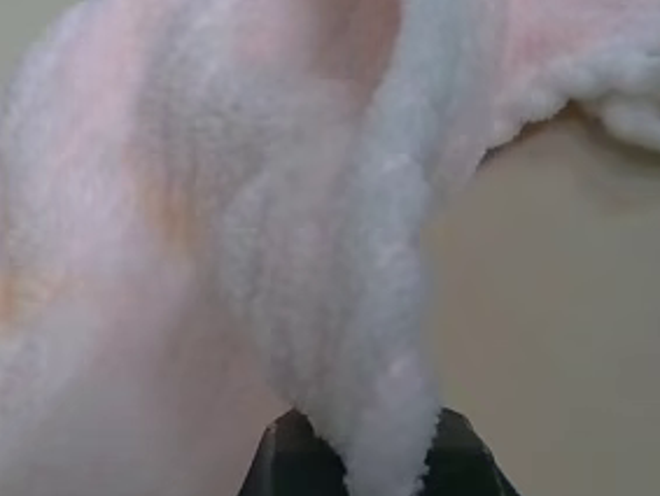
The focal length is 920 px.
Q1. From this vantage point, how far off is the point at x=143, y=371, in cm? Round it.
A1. 13 centimetres

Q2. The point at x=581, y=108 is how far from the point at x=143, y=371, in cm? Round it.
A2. 10 centimetres

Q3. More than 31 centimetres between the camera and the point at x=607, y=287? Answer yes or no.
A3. No

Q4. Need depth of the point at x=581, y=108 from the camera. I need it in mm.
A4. 175 millimetres

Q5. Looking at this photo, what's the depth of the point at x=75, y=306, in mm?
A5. 143 millimetres

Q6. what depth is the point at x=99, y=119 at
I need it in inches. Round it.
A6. 6 inches

